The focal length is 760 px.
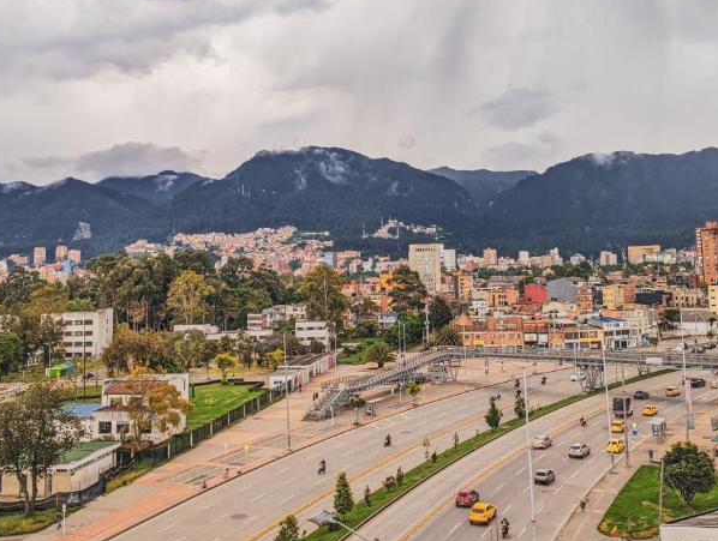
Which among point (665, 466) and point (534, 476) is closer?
point (665, 466)

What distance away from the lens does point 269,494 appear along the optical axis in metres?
55.3

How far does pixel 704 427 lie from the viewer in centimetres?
7518

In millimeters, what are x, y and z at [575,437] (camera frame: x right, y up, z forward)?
(20144, -15419, 71648)

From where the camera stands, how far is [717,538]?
1204 inches

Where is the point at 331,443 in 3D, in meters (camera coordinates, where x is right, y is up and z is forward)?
(-2.41, -15.88, 72.24)

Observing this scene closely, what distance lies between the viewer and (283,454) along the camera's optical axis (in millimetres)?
68109

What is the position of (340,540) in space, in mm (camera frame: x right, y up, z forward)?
(-976, -14978, 44091)

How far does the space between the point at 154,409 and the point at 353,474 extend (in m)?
19.5

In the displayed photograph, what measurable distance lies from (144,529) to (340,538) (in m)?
13.1

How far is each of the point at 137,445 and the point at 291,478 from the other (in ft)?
55.3

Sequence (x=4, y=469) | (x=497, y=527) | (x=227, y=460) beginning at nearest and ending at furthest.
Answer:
1. (x=497, y=527)
2. (x=4, y=469)
3. (x=227, y=460)

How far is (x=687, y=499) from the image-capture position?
1831 inches

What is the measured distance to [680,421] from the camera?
78.3m

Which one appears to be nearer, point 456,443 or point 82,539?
point 82,539

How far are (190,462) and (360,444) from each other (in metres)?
15.1

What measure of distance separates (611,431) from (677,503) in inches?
902

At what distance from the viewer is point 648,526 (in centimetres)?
4491

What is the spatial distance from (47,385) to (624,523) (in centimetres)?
4142

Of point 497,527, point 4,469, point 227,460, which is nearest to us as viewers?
point 497,527

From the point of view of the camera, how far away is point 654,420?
236 feet

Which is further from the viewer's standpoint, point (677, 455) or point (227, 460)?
point (227, 460)

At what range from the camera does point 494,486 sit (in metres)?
54.2
